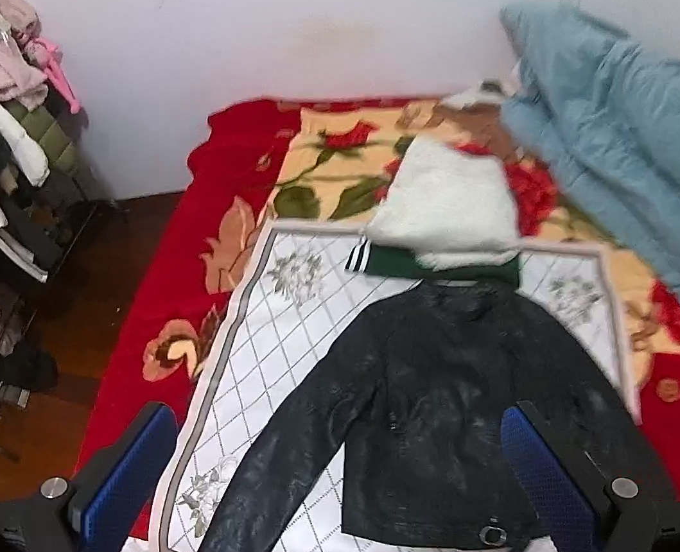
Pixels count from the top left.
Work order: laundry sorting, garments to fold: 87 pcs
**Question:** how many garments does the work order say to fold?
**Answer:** 87 pcs

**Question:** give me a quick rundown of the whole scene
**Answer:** A black leather-look jacket is laid out on a white patterned mat, with a folded fluffy white item and a dark green striped one just above it. Under the mat is a red and yellow floral blanket, with light blue bedding piled on the right. Clothes hang on the left over a dark reddish-brown floor, and two blue-padded gripper fingers show at the bottom.

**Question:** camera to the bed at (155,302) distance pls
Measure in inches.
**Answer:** 32.1 inches

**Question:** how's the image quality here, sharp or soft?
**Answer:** It's a bit soft and grainy, but the main items are still easy to make out.

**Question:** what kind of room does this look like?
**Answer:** A bedroom

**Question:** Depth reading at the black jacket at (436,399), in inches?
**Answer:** 23.9 inches

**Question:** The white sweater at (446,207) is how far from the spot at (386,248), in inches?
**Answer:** 6.3 inches

